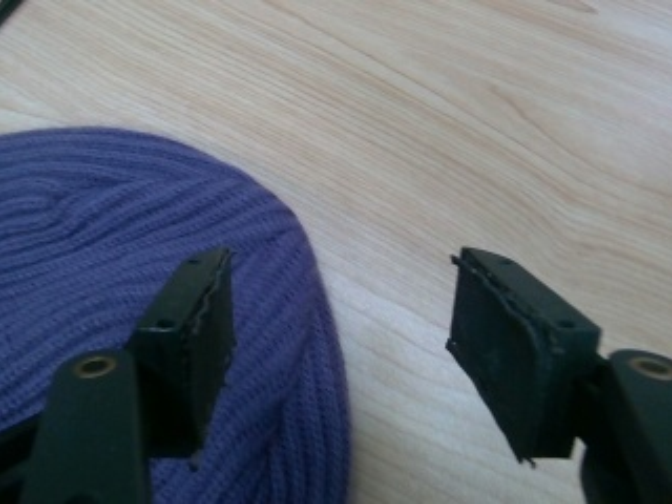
**Question:** please estimate depth for the point at (x=66, y=351)
No need to be exact.
**Answer:** ~0.12 m

**Question:** Compared with the point at (x=448, y=288), is the point at (x=563, y=404) farther from the camera?
**Answer:** no

**Question:** closer one? the point at (x=393, y=416) / the point at (x=580, y=198)
**Answer:** the point at (x=393, y=416)

**Question:** What's the spatial distance between the point at (x=448, y=288) and the point at (x=66, y=351)? No need to be exact.
**Answer:** ~0.12 m

